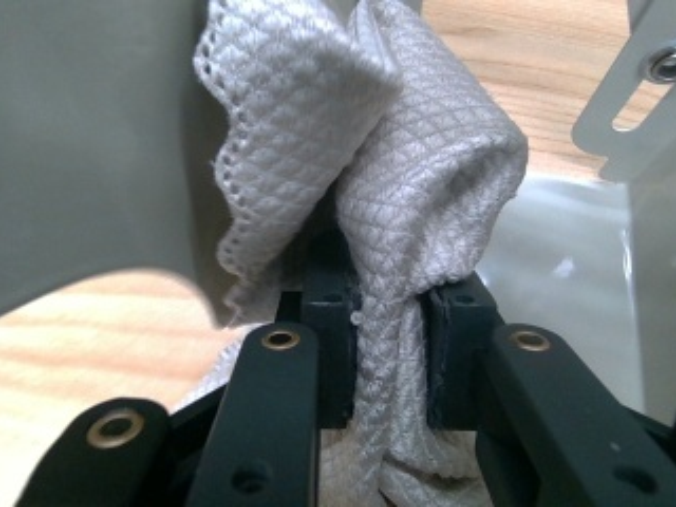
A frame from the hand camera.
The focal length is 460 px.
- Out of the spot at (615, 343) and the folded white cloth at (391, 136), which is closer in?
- The folded white cloth at (391, 136).
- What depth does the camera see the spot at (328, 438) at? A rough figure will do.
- 87 mm.
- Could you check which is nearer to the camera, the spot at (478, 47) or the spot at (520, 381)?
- The spot at (520, 381).
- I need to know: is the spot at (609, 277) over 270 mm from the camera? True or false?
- False.
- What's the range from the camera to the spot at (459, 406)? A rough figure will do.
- 82 mm.
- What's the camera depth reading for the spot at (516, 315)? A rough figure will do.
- 121 mm.
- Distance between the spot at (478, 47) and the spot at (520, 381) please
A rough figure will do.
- 133 mm.
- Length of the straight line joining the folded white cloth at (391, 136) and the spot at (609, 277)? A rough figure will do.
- 82 mm.
